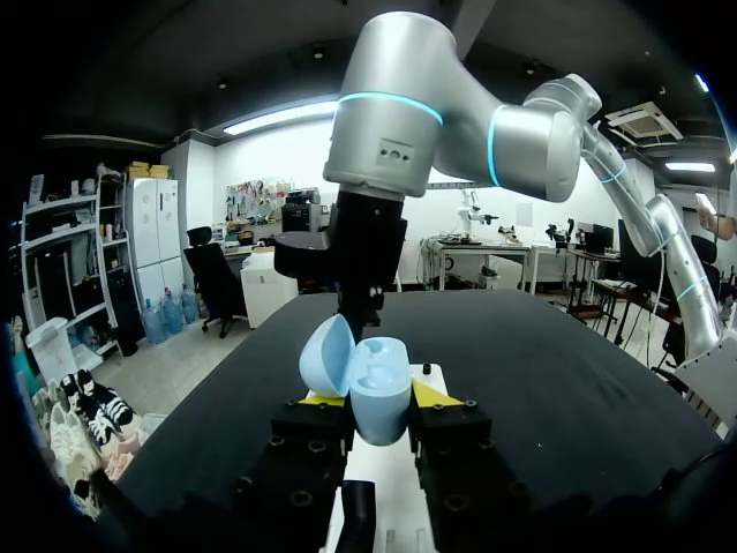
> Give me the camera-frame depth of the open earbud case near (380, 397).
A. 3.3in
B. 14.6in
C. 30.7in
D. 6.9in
A. 3.3in
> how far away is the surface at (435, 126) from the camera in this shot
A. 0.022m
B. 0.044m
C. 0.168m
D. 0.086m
C. 0.168m
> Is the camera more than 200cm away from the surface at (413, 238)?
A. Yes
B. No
A. Yes
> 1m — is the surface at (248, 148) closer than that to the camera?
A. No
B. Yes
A. No
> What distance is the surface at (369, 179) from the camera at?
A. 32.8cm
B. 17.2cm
B. 17.2cm
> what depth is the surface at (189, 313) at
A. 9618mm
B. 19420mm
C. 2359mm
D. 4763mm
C. 2359mm
